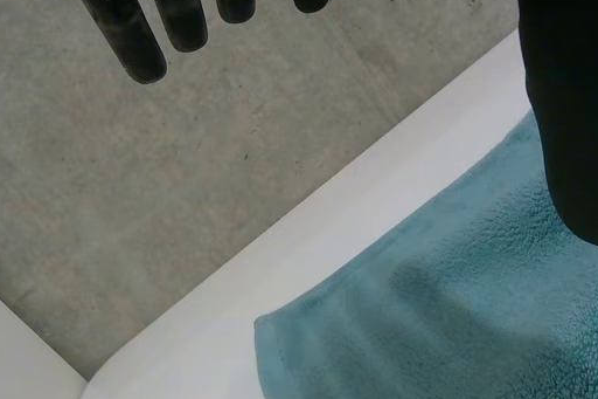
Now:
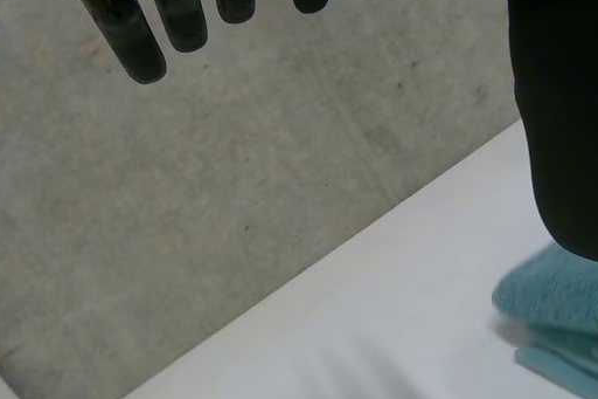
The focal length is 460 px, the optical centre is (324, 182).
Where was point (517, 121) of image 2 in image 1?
[515, 29]
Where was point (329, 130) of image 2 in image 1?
[322, 51]
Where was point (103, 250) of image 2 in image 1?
[104, 188]
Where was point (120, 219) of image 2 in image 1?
[118, 155]
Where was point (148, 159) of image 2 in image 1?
[140, 92]
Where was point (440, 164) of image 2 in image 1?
[438, 79]
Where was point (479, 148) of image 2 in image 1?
[477, 60]
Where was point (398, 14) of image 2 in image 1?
out of view
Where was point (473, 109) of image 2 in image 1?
[469, 20]
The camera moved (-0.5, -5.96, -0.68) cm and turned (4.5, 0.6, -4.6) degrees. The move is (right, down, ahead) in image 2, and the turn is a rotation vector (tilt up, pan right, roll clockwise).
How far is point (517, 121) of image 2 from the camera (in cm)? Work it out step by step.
Same point in image 1: (515, 29)
Lens distortion: small
Corrected for the turn = (515, 29) rotated by (-4.5, -0.6, 4.6) degrees = (515, 84)
Disparity in y = 84 − 121 = -37 px
Pixels from centre = 84 − 182 = -98 px
Depth = (focal length × move down − pixels from centre × move ahead) / disparity = (460 × (-5.96) − (-98) × (-0.68)) / (-37) = (-2741.6 − 66.64) / (-37) = -2808.24 / (-37) = 75.9 cm
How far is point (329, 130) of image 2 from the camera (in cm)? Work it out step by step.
Same point in image 1: (322, 51)
Lens distortion: small
Corrected for the turn = (322, 51) rotated by (-4.5, -0.6, 4.6) degrees = (326, 89)
Disparity in y = 89 − 130 = -41 px
Pixels from centre = 89 − 182 = -93 px
Depth = (focal length × move down − pixels from centre × move ahead) / disparity = (460 × (-5.96) − (-93) × (-0.68)) / (-41) = (-2741.6 − 63.24) / (-41) = -2804.84 / (-41) = 68.4 cm
